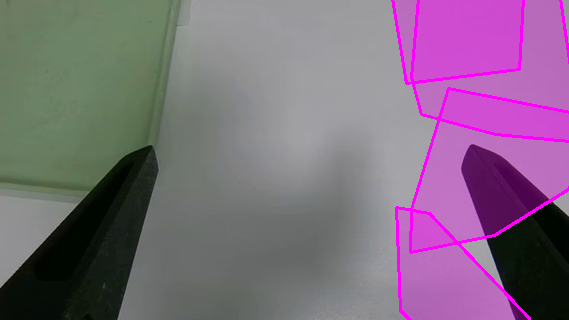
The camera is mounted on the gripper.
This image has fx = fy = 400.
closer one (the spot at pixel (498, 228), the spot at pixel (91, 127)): the spot at pixel (498, 228)
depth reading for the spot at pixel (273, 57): 239 millimeters
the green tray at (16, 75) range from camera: 235 millimeters
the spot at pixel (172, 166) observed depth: 223 millimeters
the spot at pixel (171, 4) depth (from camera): 246 millimeters
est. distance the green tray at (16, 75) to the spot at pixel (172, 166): 111 millimeters
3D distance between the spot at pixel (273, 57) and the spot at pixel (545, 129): 160 millimeters
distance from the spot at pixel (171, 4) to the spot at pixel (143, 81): 52 millimeters
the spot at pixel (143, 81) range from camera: 234 millimeters
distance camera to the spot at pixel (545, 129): 230 millimeters
